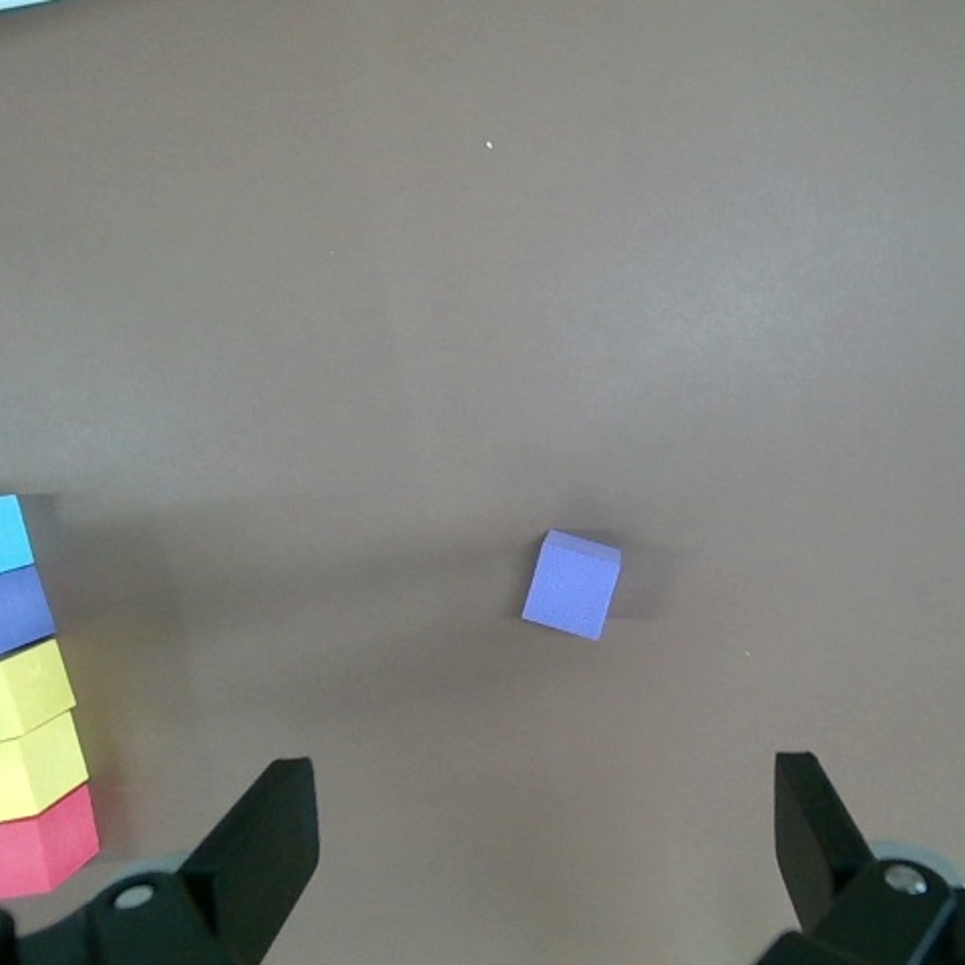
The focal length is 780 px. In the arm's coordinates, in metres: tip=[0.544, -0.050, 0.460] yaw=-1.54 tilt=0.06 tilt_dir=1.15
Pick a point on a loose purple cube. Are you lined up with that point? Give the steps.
Loose purple cube: at (567, 584)
Spot straight below the gripper: (609, 507)
Gap right in the picture ≈ -0.030 m
Gap up in the picture ≈ -0.049 m
Picture right, in the arm's axes = (cos(yaw), sin(yaw)) = (cos(-1.54), sin(-1.54)) = (0.031, -1.000)
Picture up, in the arm's axes = (-sin(yaw), cos(yaw)) = (1.000, 0.031)
Move = gap right · picture right + gap up · picture up = -0.030 · (0.031, -1.000) + (-0.049) · (1.000, 0.031) = (-0.050, 0.028) m
Goal = tip + move = (0.544, -0.050) + (-0.050, 0.028) = (0.494, -0.022) m
Length of the move = √((-0.050)² + 0.028²) = 0.057 m
Lined up (within 0.02 m)? 0.057 ≥ 0.02, so no
